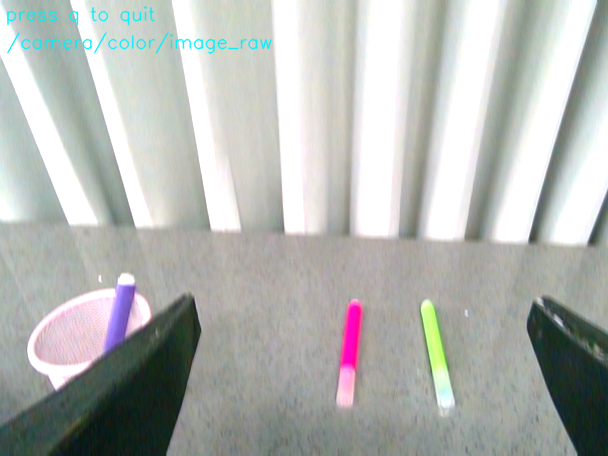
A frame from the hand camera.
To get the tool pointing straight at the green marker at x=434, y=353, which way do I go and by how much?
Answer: right 10.6 cm and down 25.9 cm
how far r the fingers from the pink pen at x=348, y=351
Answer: ~33.7 cm
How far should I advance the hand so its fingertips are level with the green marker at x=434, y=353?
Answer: ~21.4 cm
